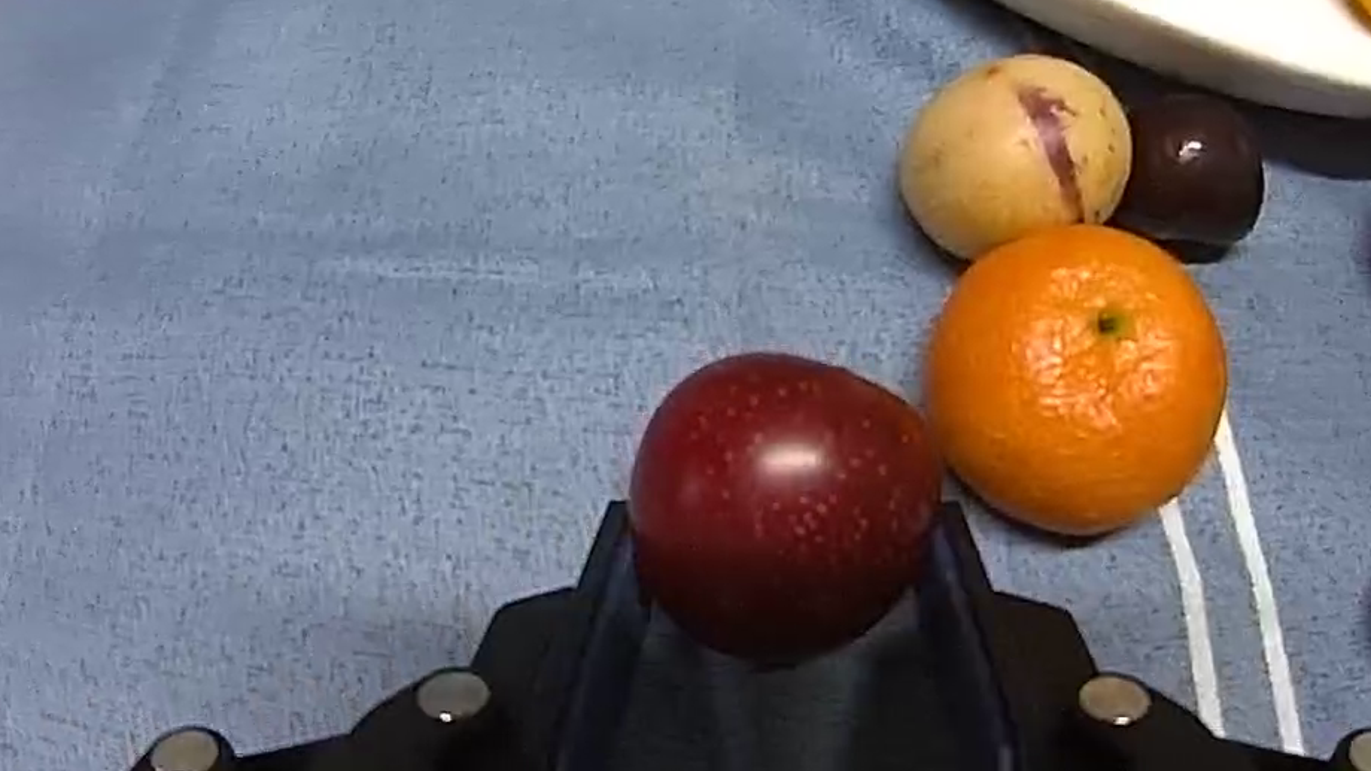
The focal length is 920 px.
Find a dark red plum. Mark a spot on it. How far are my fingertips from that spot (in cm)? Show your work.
Where the fingertips would meet: at (776, 530), depth ≈ 13.1 cm
Dark red plum: at (784, 503), depth ≈ 9.8 cm
Forward = object depth − fingertip depth = 9.8 − 13.1 = -3.3 cm
Right of the fingertips ≈ 0.1 cm
Down from the fingertips ≈ -1.2 cm
Straight-line distance = √(forward² + right² + down²) = √((-3.3)² + 0.1² + (-1.2)²) = 3.5 cm
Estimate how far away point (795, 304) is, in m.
0.151
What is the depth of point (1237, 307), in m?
0.158
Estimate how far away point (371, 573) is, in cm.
12.0
